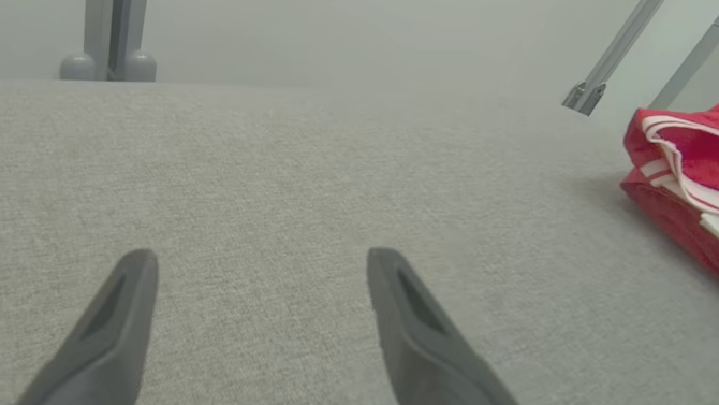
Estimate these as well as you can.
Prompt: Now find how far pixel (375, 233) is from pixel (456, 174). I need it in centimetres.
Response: about 11.0 cm

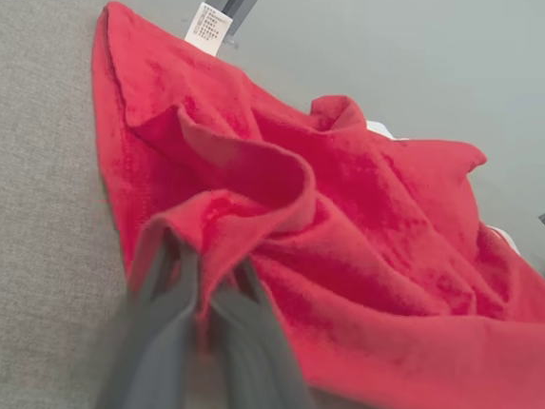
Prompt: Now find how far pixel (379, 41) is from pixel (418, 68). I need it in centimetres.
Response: about 9.9 cm

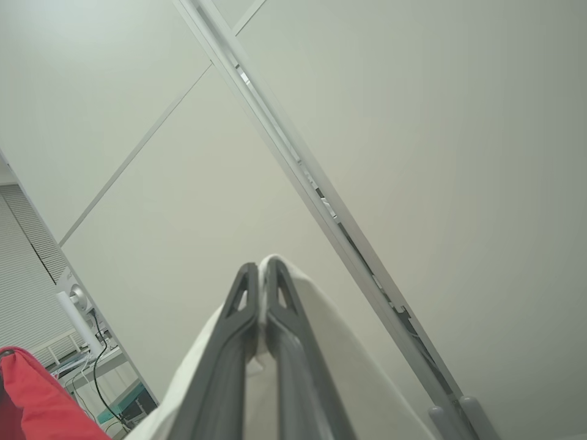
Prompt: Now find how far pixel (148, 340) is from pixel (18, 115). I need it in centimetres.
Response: about 100.2 cm

